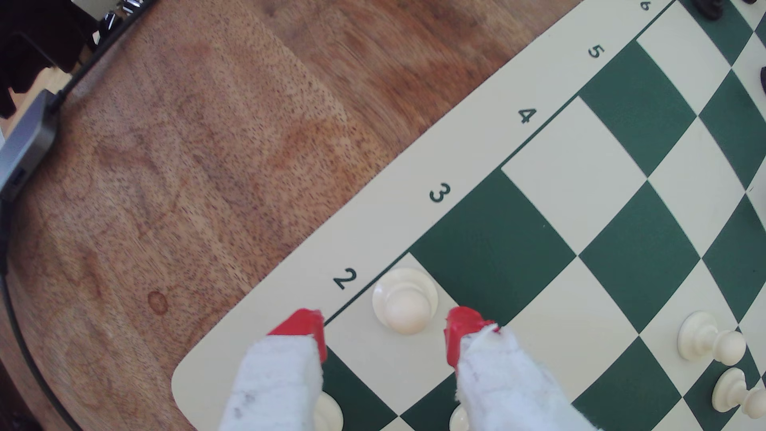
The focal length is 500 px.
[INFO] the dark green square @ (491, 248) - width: 1.4 in
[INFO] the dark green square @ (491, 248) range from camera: 5.6 in
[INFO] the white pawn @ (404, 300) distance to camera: 5.2 in
